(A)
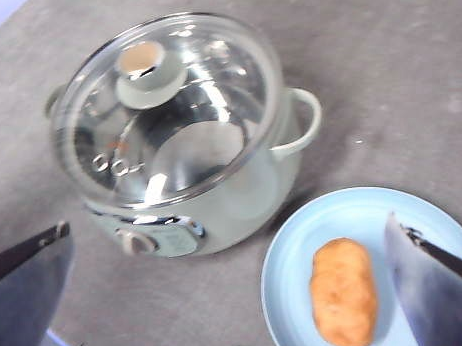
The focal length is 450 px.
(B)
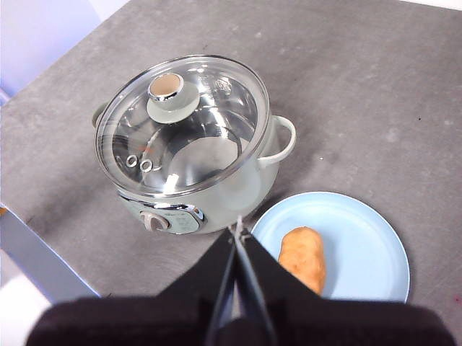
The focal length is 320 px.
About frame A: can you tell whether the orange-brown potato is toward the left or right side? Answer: Right
